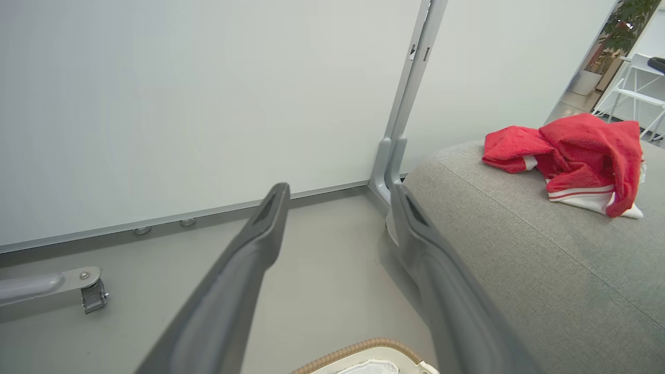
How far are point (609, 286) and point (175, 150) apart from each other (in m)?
0.721

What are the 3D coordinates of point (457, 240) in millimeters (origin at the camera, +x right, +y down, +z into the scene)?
(218, 107, 440)

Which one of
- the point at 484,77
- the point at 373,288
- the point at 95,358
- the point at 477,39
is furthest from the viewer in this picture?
the point at 484,77

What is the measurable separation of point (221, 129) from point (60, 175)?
292 millimetres

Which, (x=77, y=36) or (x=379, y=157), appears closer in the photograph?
(x=77, y=36)

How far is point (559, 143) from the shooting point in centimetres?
39.4

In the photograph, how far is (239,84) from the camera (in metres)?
0.494

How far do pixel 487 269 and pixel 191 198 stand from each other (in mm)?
610

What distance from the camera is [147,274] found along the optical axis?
0.529m

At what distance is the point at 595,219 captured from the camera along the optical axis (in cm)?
36.1

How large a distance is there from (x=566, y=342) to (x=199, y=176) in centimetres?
69.0

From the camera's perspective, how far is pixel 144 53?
39.6cm

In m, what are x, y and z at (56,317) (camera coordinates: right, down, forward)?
(-0.506, 0.254, 0.427)

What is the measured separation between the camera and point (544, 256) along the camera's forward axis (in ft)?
1.144

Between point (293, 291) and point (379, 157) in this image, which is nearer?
point (293, 291)

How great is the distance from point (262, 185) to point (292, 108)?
216 mm

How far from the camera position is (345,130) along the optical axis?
68.4cm

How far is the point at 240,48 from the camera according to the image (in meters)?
0.459

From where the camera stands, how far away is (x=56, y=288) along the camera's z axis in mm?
411

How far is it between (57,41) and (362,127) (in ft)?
1.987

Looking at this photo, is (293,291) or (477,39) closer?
(293,291)

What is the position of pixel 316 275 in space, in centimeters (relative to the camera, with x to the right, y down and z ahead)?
(-3.8, 22.9, 60.0)

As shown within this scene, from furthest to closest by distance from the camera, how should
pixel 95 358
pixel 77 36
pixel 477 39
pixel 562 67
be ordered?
pixel 562 67 > pixel 477 39 > pixel 95 358 > pixel 77 36
